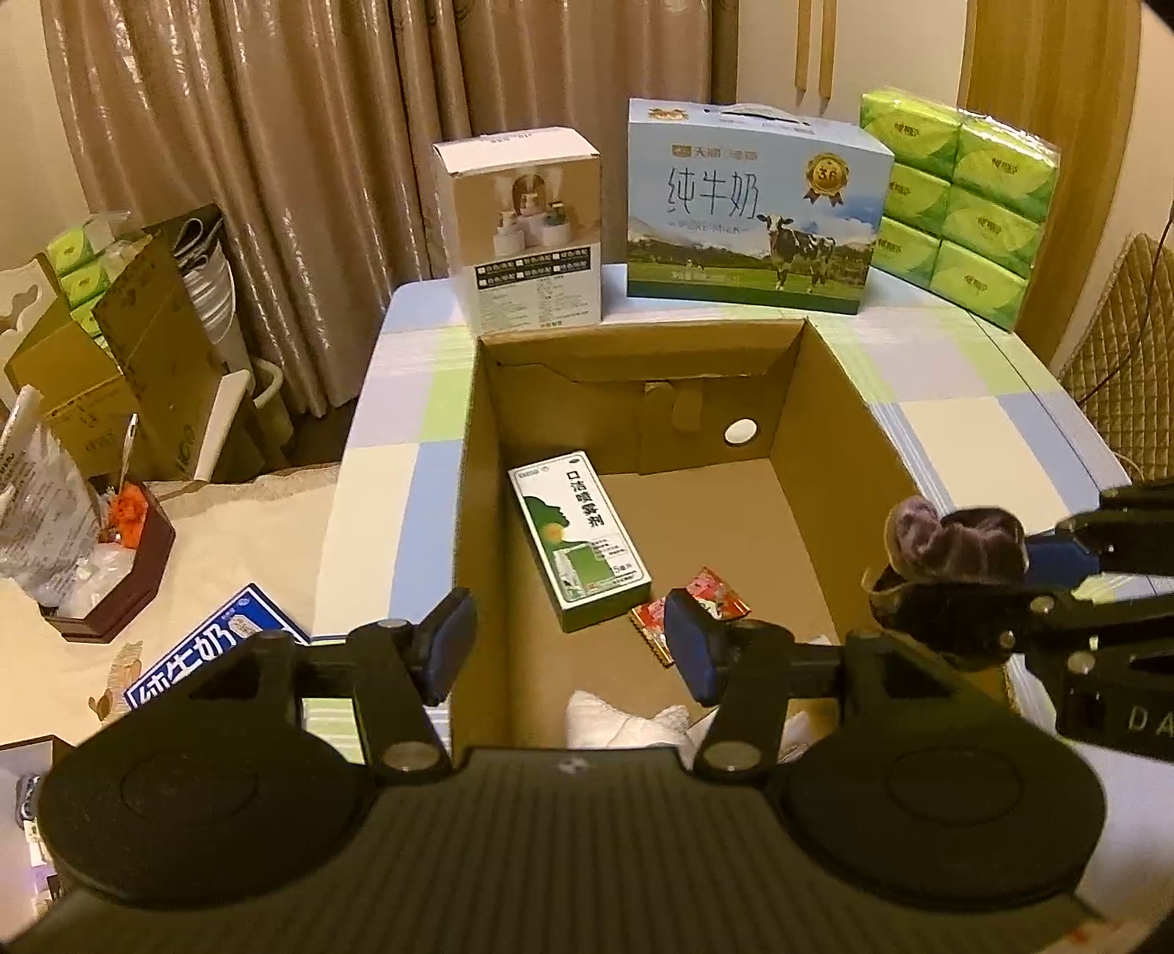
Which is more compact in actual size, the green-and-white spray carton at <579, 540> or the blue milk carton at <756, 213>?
the green-and-white spray carton
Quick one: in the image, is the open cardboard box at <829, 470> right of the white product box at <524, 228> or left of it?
right
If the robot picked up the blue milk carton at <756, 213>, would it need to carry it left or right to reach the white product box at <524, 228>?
left
